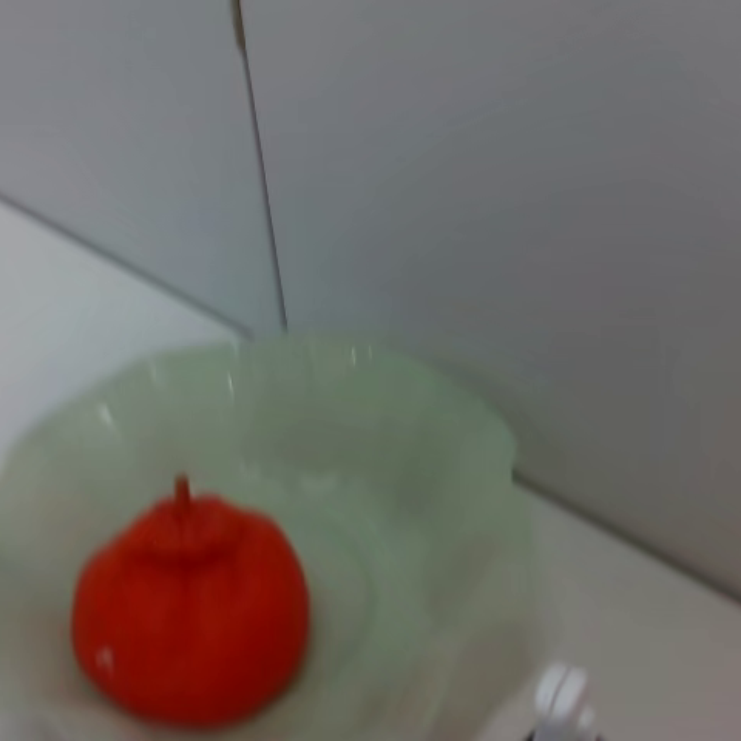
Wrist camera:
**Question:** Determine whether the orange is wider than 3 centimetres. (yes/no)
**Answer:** Yes

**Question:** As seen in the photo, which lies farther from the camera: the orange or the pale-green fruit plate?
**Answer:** The pale-green fruit plate

